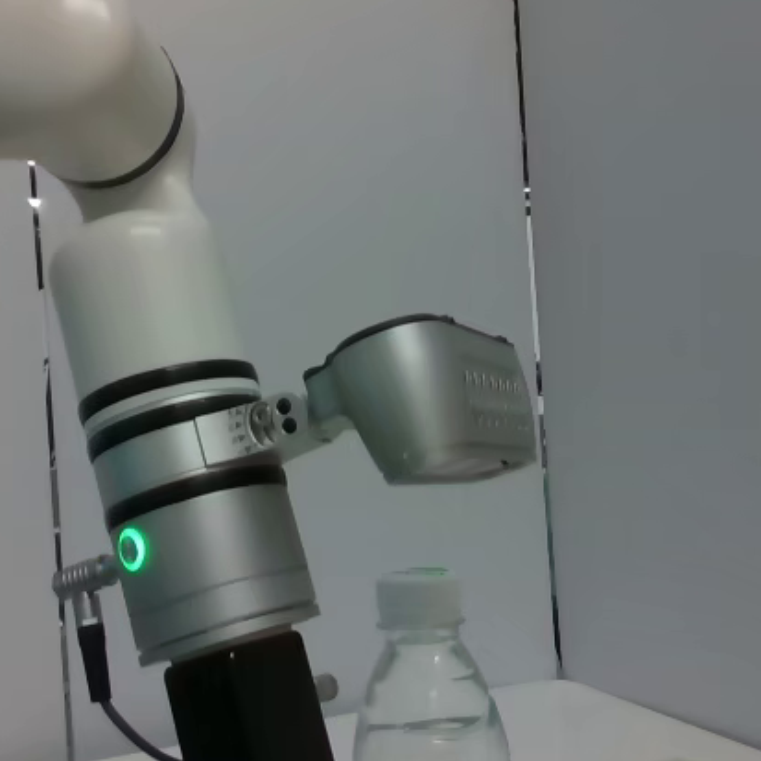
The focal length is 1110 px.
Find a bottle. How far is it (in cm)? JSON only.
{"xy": [433, 732], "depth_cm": 40.4}
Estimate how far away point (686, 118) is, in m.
0.788
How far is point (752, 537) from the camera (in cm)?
74.6
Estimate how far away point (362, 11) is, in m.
0.931
